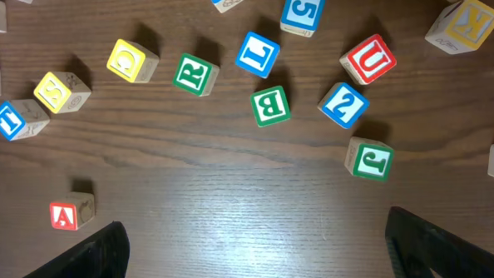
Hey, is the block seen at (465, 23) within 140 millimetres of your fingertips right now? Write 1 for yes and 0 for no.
0
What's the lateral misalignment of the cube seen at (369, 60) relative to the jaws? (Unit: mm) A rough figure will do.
99 millimetres right
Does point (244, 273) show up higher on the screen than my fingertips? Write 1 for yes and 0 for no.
0
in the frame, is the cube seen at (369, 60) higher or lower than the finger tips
higher
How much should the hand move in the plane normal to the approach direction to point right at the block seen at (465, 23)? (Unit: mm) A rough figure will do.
167 millimetres right, 66 millimetres up
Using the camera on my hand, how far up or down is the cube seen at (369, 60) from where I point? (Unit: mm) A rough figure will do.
38 millimetres up
